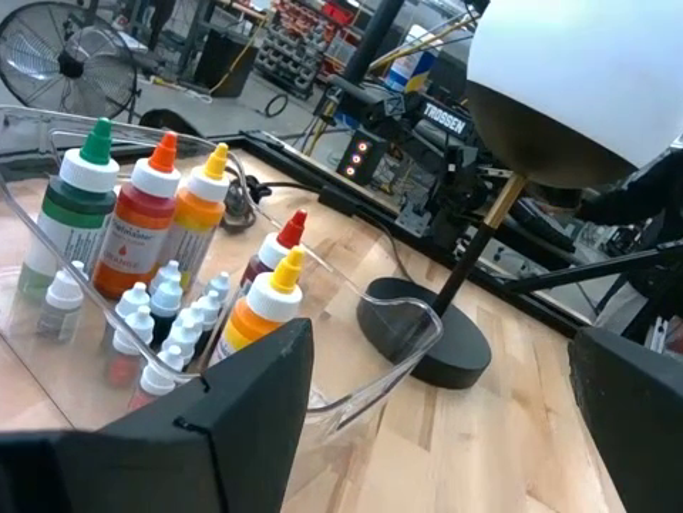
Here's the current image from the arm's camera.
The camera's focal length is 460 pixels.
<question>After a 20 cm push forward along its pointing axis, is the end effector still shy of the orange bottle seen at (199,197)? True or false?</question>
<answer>true</answer>
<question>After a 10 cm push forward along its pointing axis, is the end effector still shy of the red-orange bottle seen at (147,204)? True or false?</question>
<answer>true</answer>
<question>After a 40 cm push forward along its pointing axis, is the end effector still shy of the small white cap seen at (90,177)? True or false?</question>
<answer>false</answer>
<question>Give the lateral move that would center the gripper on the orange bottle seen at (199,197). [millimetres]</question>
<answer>The side offset from the fingertips to the orange bottle seen at (199,197) works out to 167 mm left.</answer>
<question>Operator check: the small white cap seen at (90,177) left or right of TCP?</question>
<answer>In this image, the small white cap seen at (90,177) sits on the gripper's left.</answer>
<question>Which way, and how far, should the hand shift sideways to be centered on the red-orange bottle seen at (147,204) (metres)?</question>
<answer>The horizontal offset in the image from the tool tip to the red-orange bottle seen at (147,204) is 0.194 m left.</answer>
